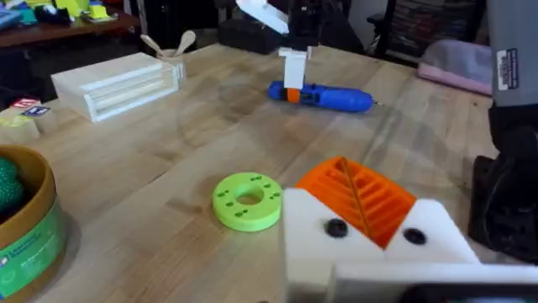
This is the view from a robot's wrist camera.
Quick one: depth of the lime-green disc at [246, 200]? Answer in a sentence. It's roughly 39.8 centimetres from the lens.
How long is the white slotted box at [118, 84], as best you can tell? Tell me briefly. 23.7 centimetres end to end.
